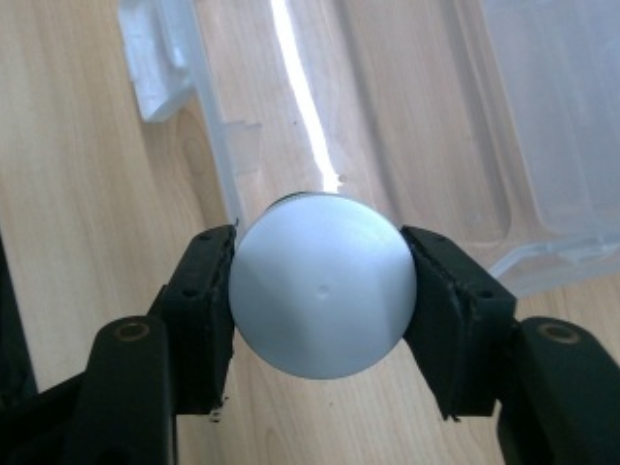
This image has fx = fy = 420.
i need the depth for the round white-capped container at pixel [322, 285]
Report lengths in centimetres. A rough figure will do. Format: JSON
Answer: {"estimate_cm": 9}
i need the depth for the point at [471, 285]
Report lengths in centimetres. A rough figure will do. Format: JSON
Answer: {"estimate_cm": 8}
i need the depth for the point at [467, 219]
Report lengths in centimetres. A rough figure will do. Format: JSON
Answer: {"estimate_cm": 29}
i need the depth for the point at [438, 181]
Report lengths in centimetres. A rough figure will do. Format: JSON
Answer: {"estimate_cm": 29}
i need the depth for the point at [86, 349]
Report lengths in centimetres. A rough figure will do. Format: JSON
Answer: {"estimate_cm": 26}
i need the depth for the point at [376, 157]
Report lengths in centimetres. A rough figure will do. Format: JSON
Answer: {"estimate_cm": 29}
